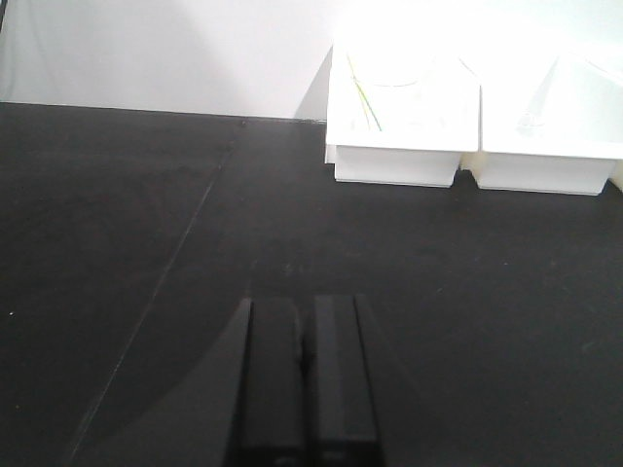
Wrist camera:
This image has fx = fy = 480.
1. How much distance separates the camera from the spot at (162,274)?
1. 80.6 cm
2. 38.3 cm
2
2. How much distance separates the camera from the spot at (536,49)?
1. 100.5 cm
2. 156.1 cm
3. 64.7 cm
3
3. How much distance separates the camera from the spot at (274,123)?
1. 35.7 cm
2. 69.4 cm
2
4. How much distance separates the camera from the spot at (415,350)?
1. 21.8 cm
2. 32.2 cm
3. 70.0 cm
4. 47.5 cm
2
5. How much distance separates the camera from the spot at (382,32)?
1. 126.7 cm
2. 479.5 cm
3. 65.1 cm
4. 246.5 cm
3
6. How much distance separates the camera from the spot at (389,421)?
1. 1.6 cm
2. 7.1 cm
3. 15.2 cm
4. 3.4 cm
2
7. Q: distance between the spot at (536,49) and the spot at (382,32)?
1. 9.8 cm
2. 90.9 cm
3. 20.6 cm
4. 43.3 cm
3
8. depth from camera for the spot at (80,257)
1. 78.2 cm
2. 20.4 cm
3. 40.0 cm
3
